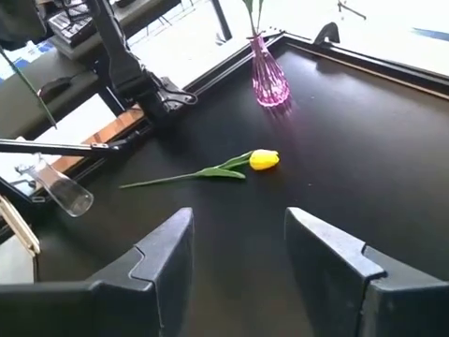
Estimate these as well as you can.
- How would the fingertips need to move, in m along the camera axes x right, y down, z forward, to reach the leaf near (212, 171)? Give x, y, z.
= (-0.018, -0.014, 0.447)
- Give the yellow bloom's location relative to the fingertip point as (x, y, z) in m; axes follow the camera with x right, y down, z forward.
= (0.069, -0.035, 0.406)
